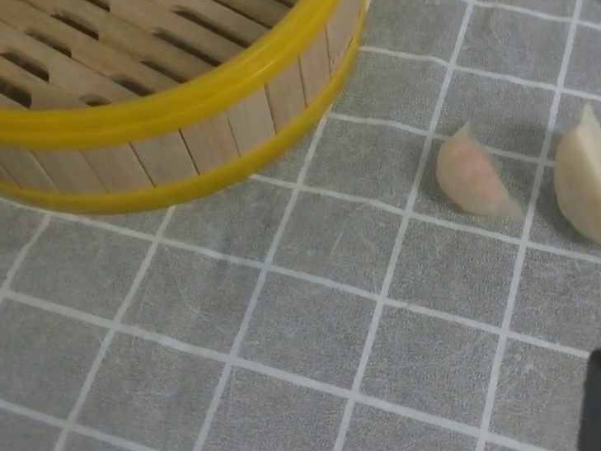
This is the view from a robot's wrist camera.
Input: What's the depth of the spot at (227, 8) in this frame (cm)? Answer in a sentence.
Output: The distance between the lens and the spot at (227, 8) is 33.5 centimetres.
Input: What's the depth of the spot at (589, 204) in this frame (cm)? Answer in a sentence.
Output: The distance between the lens and the spot at (589, 204) is 28.7 centimetres.
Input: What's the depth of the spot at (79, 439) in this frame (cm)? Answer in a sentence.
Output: The distance between the lens and the spot at (79, 439) is 28.2 centimetres.
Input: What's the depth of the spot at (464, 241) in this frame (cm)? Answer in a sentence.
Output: The distance between the lens and the spot at (464, 241) is 30.5 centimetres.
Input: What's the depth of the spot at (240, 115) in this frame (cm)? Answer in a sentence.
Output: The distance between the lens and the spot at (240, 115) is 28.9 centimetres.
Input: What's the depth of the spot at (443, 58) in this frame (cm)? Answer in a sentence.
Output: The distance between the lens and the spot at (443, 58) is 34.6 centimetres.
